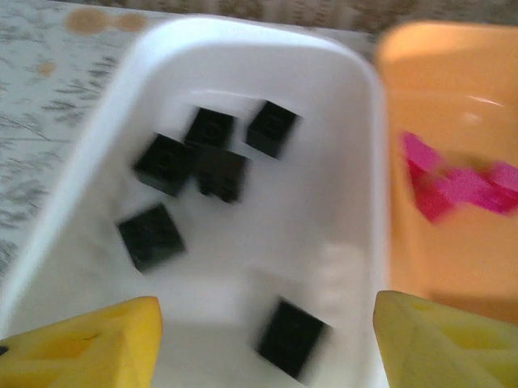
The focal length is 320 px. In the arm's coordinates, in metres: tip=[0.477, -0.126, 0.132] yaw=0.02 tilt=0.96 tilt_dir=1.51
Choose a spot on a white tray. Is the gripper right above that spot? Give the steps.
White tray: at (303, 238)
Spot straight below the gripper: (248, 338)
Gap right in the image ≈ 0.037 m
Gap up in the image ≈ 0.063 m
Image right, in the arm's axes = (cos(yaw), sin(yaw)) = (cos(0.02), sin(0.02)) = (1.000, 0.020)
Image up, in the arm's axes = (-sin(yaw), cos(yaw)) = (-0.020, 1.000)
Move = gap right × image right + gap up × image up = 0.037 × (1.000, 0.020) + 0.063 × (-0.020, 1.000) = (0.036, 0.064) m
Goal = tip + move = (0.477, -0.126) + (0.036, 0.064) = (0.513, -0.062) m
Distance to move = √(0.036² + 0.064²) = 0.073 m
Lined up (within 0.02 m)? 0.073 ≥ 0.02, so no
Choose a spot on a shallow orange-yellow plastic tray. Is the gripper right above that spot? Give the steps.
Shallow orange-yellow plastic tray: at (450, 73)
Spot straight below the gripper: (248, 338)
Gap right in the image ≈ 0.164 m
Gap up in the image ≈ 0.199 m
Image right, in the arm's axes = (cos(yaw), sin(yaw)) = (cos(0.02), sin(0.02)) = (1.000, 0.020)
Image up, in the arm's axes = (-sin(yaw), cos(yaw)) = (-0.020, 1.000)
Move = gap right × image right + gap up × image up = 0.164 × (1.000, 0.020) + 0.199 × (-0.020, 1.000) = (0.160, 0.202) m
Goal = tip + move = (0.477, -0.126) + (0.160, 0.202) = (0.637, 0.076) m
Distance to move = √(0.160² + 0.202²) = 0.258 m
Lined up (within 0.02 m)? 0.258 ≥ 0.02, so no
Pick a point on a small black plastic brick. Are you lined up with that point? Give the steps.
Small black plastic brick: at (151, 238)
Spot straight below the gripper: (248, 338)
Gap right in the image ≈ -0.060 m
Gap up in the image ≈ 0.053 m
Image right, in the arm's axes = (cos(yaw), sin(yaw)) = (cos(0.02), sin(0.02)) = (1.000, 0.020)
Image up, in the arm's axes = (-sin(yaw), cos(yaw)) = (-0.020, 1.000)
Move = gap right × image right + gap up × image up = -0.060 × (1.000, 0.020) + 0.053 × (-0.020, 1.000) = (-0.061, 0.052) m
Goal = tip + move = (0.477, -0.126) + (-0.061, 0.052) = (0.416, -0.074) m
Distance to move = √((-0.061)² + 0.052²) = 0.080 m
Lined up (within 0.02 m)? 0.080 ≥ 0.02, so no
